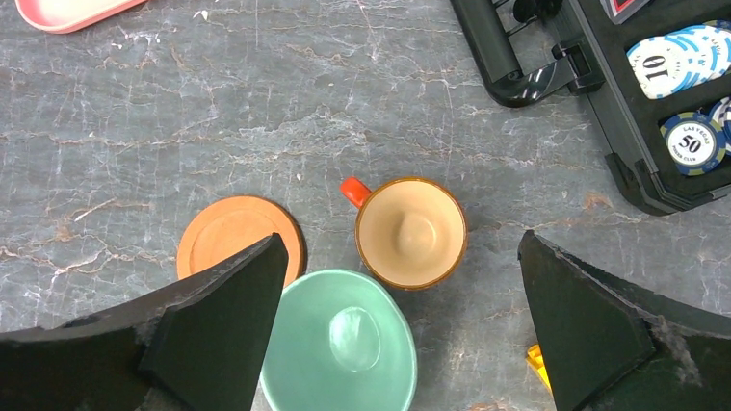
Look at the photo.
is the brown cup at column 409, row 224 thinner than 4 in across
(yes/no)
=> Yes.
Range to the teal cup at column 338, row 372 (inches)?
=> Approximately 10.7 in.
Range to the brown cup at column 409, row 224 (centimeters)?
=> Approximately 24.4 cm.
